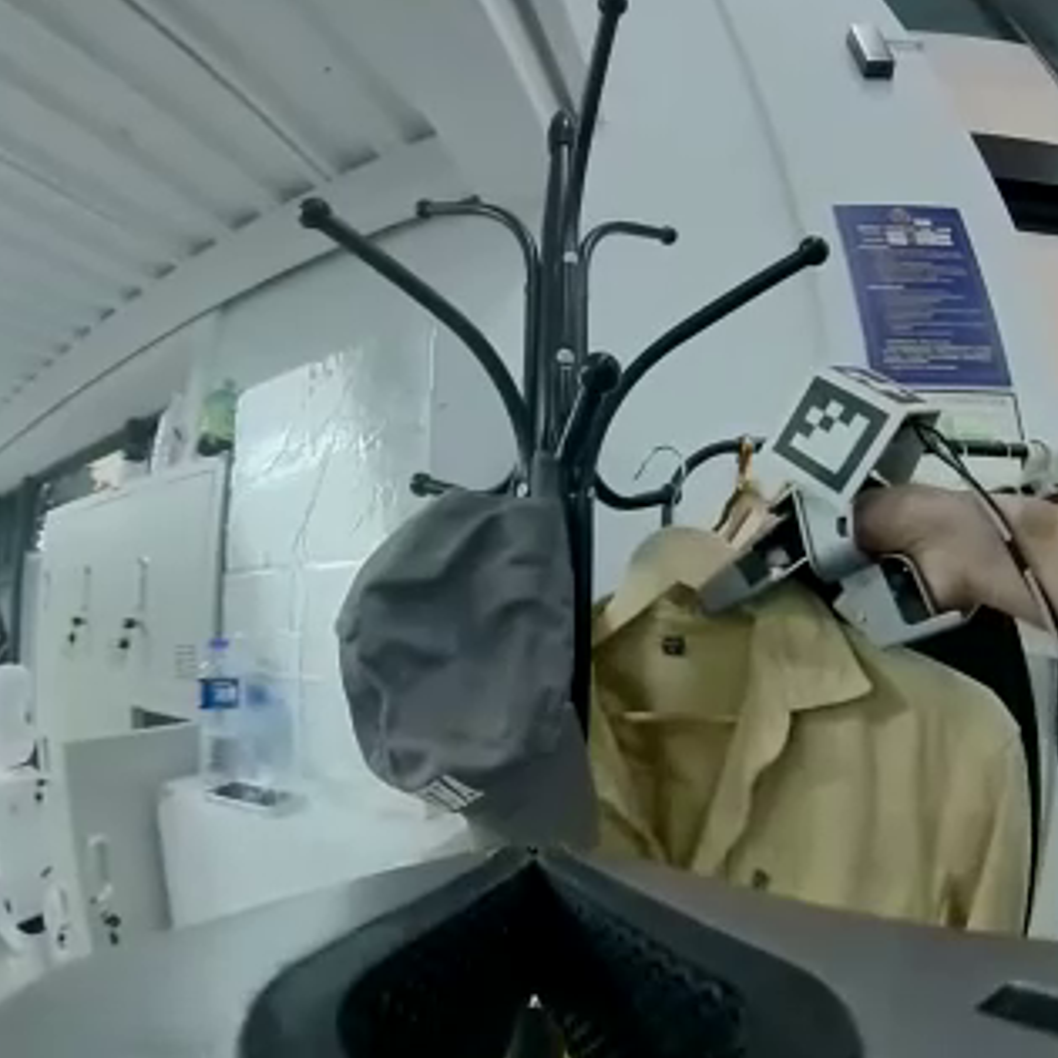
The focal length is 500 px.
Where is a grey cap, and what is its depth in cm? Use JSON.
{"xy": [461, 653], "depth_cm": 30.2}
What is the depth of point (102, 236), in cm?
129.6
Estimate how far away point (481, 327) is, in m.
1.151
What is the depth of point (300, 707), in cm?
72.0
